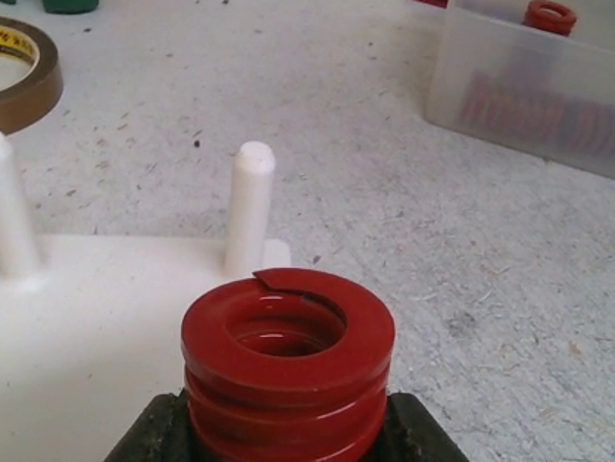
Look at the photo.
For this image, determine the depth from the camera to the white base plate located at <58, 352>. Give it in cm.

19.1 centimetres.

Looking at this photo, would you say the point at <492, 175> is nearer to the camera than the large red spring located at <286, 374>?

No.

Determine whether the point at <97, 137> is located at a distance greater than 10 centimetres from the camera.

Yes.

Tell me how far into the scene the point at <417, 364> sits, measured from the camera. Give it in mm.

221 millimetres.

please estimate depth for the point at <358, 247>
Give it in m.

0.261 metres.

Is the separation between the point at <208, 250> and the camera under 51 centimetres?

Yes.

